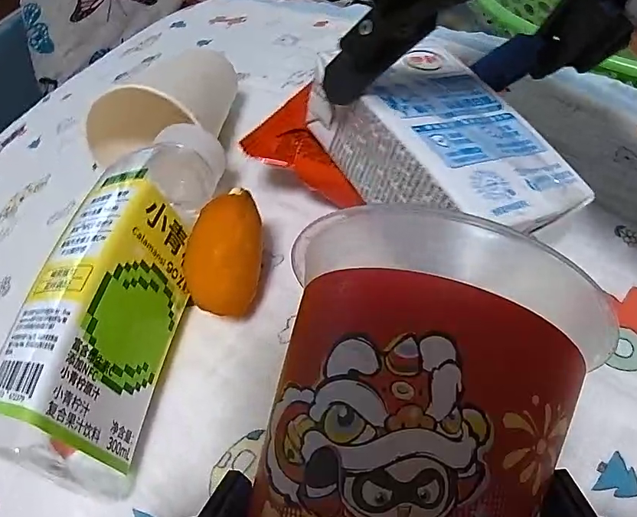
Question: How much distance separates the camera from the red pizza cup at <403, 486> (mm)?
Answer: 72 mm

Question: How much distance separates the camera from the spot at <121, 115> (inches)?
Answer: 8.8 in

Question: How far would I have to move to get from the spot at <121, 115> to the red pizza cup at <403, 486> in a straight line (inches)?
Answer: 8.9 in

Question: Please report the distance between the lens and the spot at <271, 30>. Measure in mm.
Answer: 400 mm

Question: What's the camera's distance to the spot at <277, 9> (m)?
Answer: 0.444 m

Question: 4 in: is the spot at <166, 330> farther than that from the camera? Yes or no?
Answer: yes

